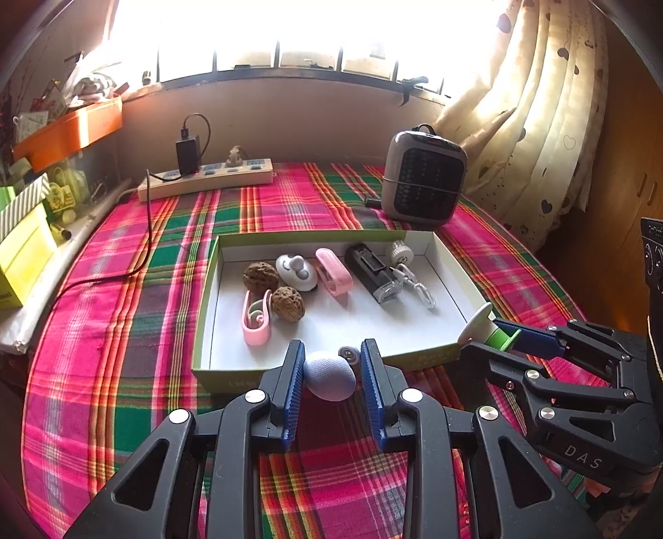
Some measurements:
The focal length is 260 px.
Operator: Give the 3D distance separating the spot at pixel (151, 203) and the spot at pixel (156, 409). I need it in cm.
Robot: 35.8 cm.
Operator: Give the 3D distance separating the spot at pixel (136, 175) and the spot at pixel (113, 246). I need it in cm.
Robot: 33.2 cm.
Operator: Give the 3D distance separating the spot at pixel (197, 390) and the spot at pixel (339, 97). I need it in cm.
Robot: 59.3 cm.
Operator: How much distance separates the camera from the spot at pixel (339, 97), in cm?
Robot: 46.4 cm.
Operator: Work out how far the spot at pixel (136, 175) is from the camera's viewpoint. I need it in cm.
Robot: 44.3 cm.
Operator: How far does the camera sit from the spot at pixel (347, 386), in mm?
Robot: 104 mm.
